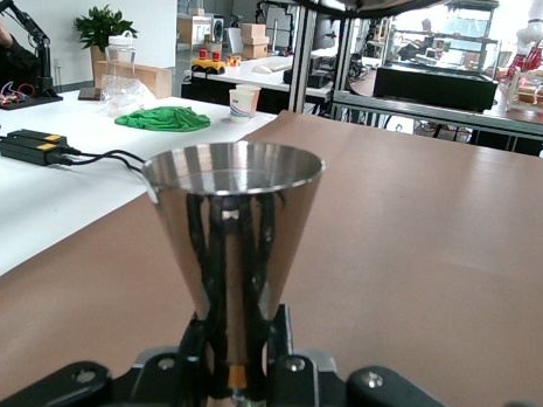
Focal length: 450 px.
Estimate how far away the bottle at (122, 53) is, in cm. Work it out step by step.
Physical size ≈ 8.2 cm
Endpoints: (105, 53), (134, 53)
Size in the image = 134 − 105 = 29 px
Depth = focal length × physical size / size in the image = 450 × 8.2 / 29 = 127.2 cm
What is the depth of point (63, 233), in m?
0.60
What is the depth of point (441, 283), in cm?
56.6
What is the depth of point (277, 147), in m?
0.14
